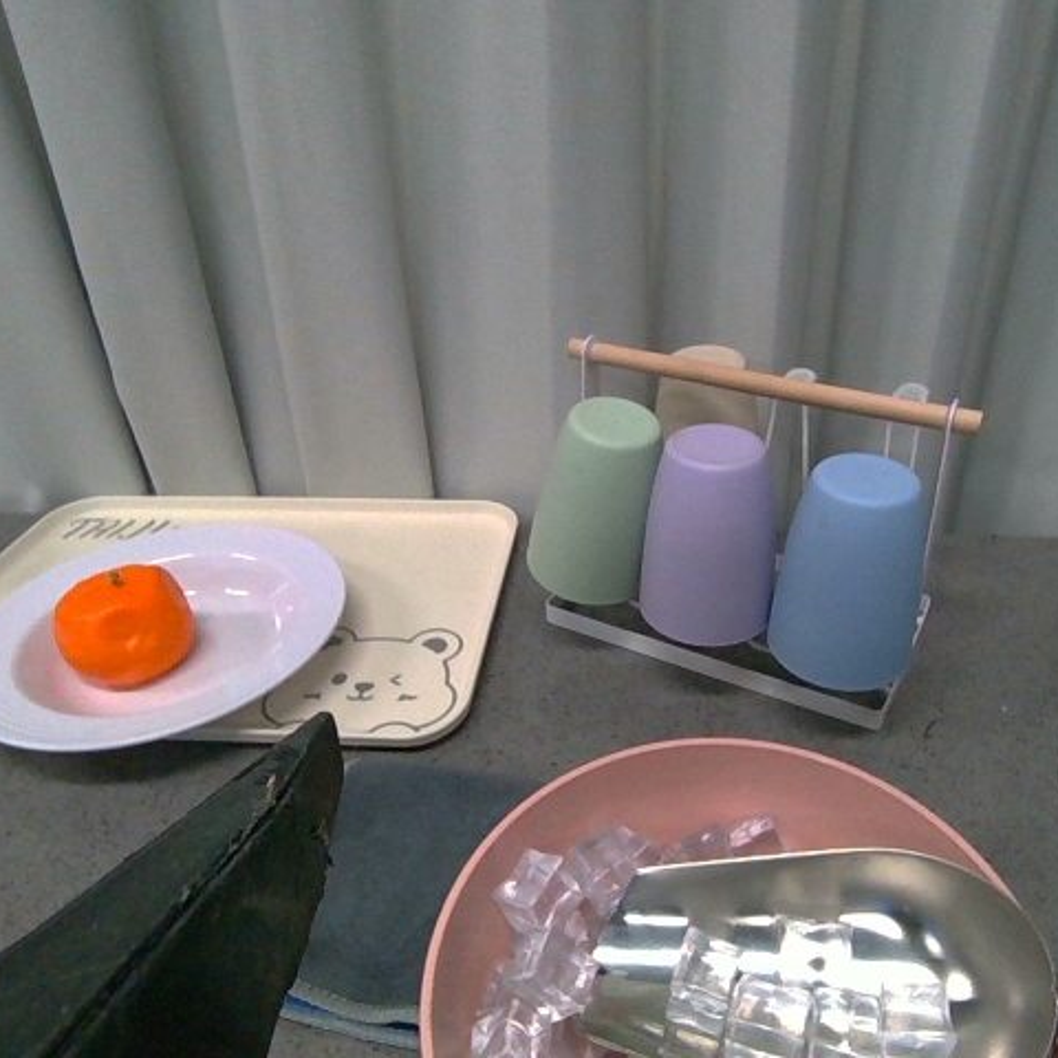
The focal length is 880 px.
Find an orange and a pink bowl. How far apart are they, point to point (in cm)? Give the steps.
Orange: at (122, 622), depth ≈ 51.1 cm
Pink bowl: at (662, 787), depth ≈ 36.0 cm
Gap in the image plane ≈ 31.2 cm
Depth gap = 51.1 - 36.0 = 15.1 cm
Straight-line distance = sqrt(gap in the image plane^2 + depth gap^2) = sqrt(31.2^2 + 15.1^2) = 34.7 cm
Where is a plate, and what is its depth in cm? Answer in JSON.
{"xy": [265, 594], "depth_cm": 61.1}
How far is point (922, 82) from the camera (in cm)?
55.9
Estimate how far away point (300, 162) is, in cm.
55.9
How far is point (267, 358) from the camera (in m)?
0.67
